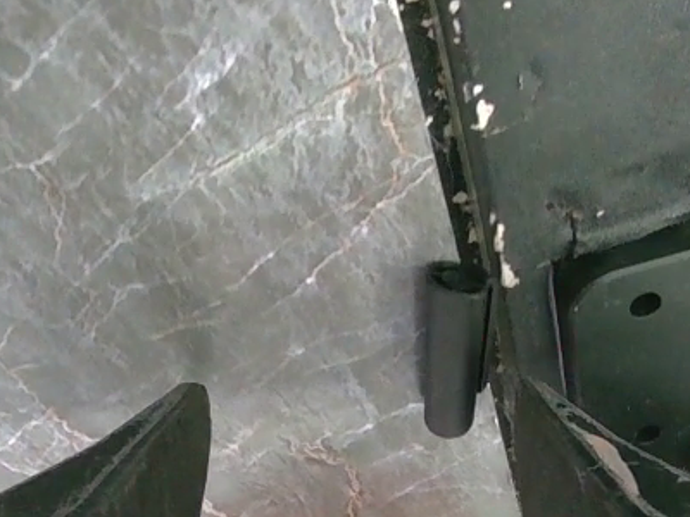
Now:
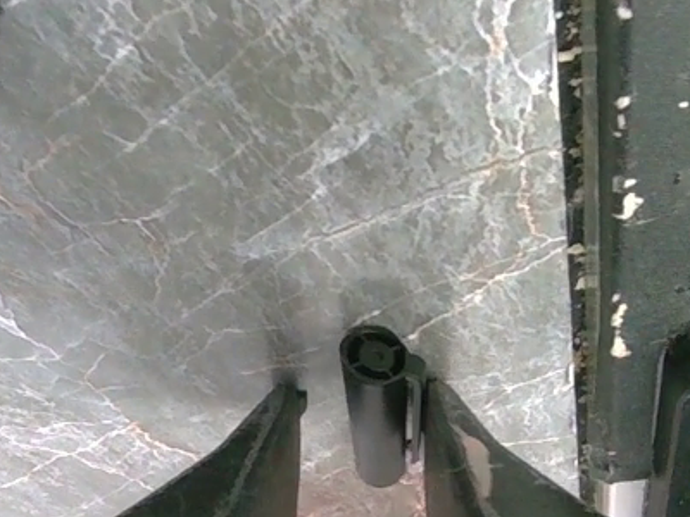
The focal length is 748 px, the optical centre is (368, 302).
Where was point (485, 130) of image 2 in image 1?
[338, 45]
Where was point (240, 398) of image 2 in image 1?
[153, 369]
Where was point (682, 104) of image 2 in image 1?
[506, 4]
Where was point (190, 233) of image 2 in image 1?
[82, 176]
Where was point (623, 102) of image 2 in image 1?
[454, 6]
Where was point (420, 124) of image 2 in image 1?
[279, 43]
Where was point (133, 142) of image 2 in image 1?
[19, 79]
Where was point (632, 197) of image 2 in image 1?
[483, 104]
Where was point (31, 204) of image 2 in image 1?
out of view
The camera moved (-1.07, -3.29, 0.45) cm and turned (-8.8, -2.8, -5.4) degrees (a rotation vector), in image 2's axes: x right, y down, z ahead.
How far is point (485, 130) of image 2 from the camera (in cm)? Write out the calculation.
Same point in image 1: (338, 45)
Lens distortion: small
Without the rotation = (338, 45) rotated by (8.8, 2.8, 5.4) degrees = (405, -92)
Disparity in y = -92 - 130 = -222 px
Pixels from centre = -92 - 302 = -394 px
Depth = (focal length × move down - pixels from centre × move ahead) / disparity = (748 × (-3.29) - (-394) × 0.45) / (-222) = (-2460.92 - (-177.3)) / (-222) = -2283.62 / (-222) = 10.3 cm
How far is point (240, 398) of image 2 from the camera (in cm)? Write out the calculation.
Same point in image 1: (153, 369)
Lens distortion: small
Without the rotation = (153, 369) rotated by (8.8, 2.8, 5.4) degrees = (192, 235)
Disparity in y = 235 - 398 = -163 px
Pixels from centre = 235 - 302 = -67 px
Depth = (focal length × move down - pixels from centre × move ahead) / disparity = (748 × (-3.29) - (-67) × 0.45) / (-163) = (-2460.92 - (-30.15)) / (-163) = -2430.77 / (-163) = 14.9 cm
